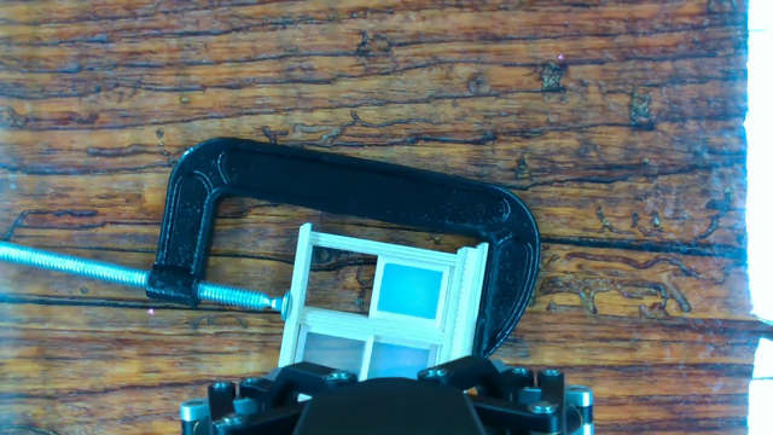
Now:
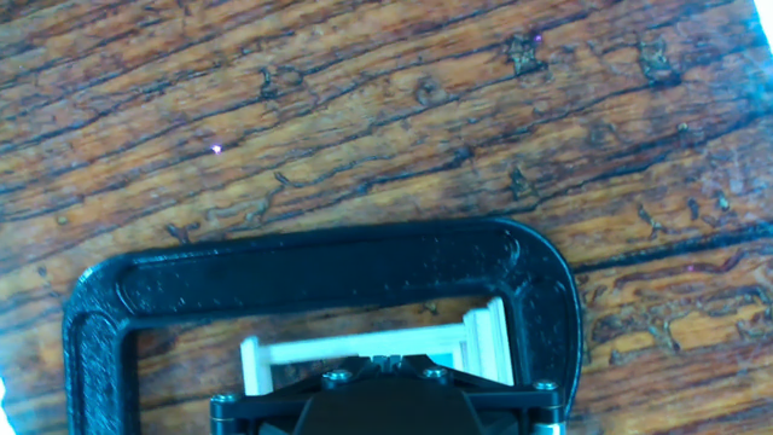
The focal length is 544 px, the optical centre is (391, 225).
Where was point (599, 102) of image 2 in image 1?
[593, 126]
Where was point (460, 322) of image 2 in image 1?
[454, 253]
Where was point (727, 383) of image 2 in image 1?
[622, 345]
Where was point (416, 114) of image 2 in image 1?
[464, 97]
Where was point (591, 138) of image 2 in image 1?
[580, 150]
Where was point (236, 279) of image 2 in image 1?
[306, 179]
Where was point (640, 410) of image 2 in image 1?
[558, 347]
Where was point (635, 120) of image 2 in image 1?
[614, 146]
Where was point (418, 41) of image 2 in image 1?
[481, 45]
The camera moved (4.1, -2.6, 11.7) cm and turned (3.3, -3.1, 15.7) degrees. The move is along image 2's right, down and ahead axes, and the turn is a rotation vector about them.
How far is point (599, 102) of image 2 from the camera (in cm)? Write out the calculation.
In image 1: (593, 126)
Lens distortion: small
With the camera's turn undone = (593, 126) rotated by (-3.3, 3.1, -15.7) degrees = (594, 101)
Shift in x = 594 - 599 = -5 px, too small to triangulate
Depth by eye ≈ 31.7 cm
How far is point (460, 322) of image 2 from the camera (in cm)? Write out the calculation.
In image 1: (454, 253)
Lens distortion: small
With the camera's turn undone = (454, 253) rotated by (-3.3, 3.1, -15.7) degrees = (494, 262)
Shift in y = 262 - 322 = -60 px
Pixels from centre = 262 - 225 = 37 px
Depth = (focal length × move down - pixels from centre × move ahead) / shift = (544 × (-2.6) - 37 × 11.7) / (-60) = (-1414.4 - 432.9) / (-60) = -1847.3 / (-60) = 30.8 cm
